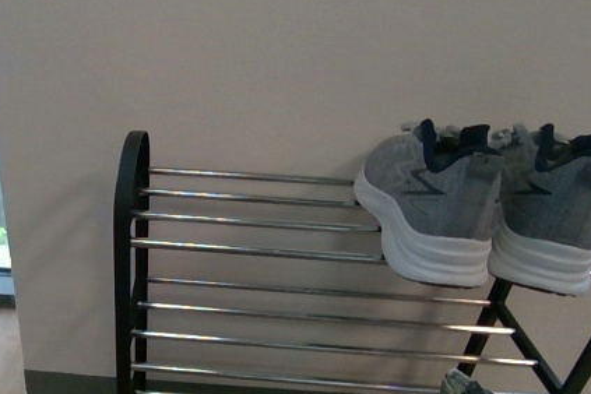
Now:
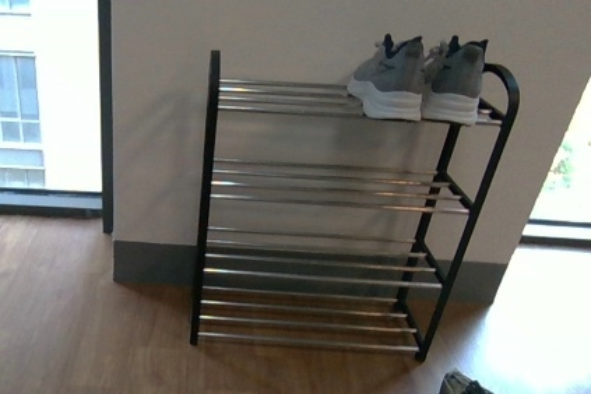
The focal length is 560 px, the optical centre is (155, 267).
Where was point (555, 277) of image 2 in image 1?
hidden
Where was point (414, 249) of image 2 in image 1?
hidden
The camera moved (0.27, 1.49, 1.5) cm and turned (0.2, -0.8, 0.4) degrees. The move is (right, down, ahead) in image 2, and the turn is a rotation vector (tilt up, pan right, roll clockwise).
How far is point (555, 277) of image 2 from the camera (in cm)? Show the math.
In image 1: hidden, so can't triangulate
Depth by eye ≈ 130.8 cm
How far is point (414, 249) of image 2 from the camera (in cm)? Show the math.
In image 1: hidden, so can't triangulate
Depth by eye ≈ 126.1 cm
